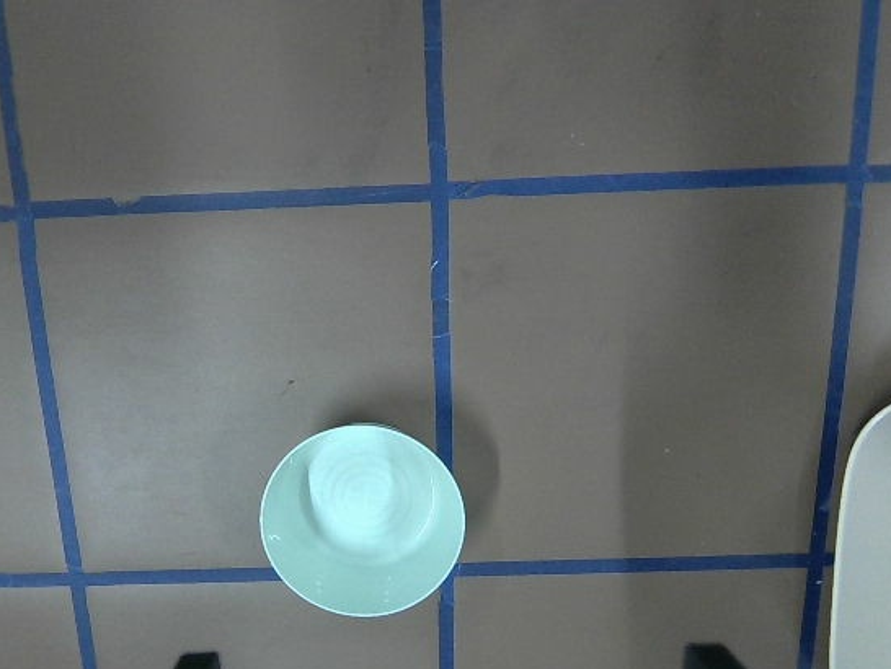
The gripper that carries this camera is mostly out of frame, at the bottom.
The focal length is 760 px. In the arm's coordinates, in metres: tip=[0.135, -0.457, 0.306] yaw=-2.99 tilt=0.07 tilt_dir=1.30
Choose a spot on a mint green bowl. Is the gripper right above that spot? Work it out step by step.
Mint green bowl: pixel (361, 521)
Going straight down, the gripper lands at: (427, 397)
Offset right in the image: about -0.043 m
Offset up in the image: about -0.080 m
Image right, in the arm's axes = (cos(yaw), sin(yaw)) = (cos(-2.99), sin(-2.99)) = (-0.989, -0.151)
Image up, in the arm's axes = (-sin(yaw), cos(yaw)) = (0.151, -0.989)
Move = offset right * image right + offset up * image up = -0.043 * (-0.989, -0.151) + (-0.080) * (0.151, -0.989) = (0.030, 0.086) m
New position = tip + move = (0.135, -0.457) + (0.030, 0.086) = (0.165, -0.371) m
Distance to move = sqrt(0.030^2 + 0.086^2) = 0.091 m
Lined up (within 0.02 m)? 0.091 >= 0.02, so no
